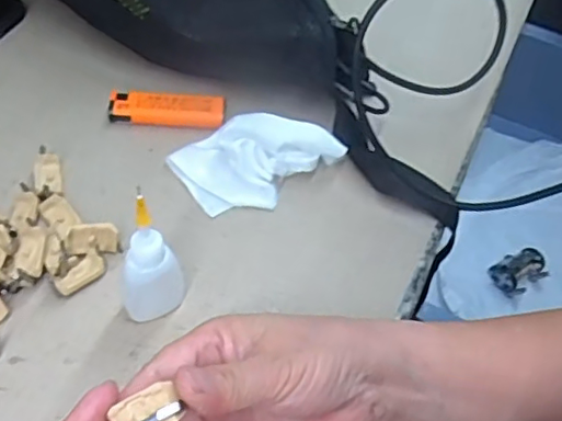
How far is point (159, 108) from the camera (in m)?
0.44
